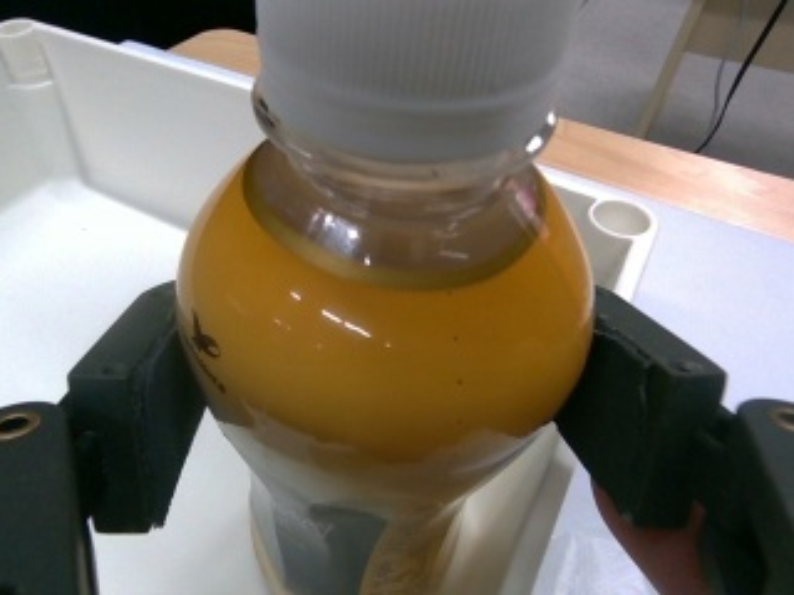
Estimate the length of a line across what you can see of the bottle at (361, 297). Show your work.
Actual span ≈ 5.6 cm
Edges: (179, 297), (591, 297)
Apparent span = 591 − 179 = 412 px
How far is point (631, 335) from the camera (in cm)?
7.9
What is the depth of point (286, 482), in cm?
7.7
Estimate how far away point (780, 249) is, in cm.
25.8
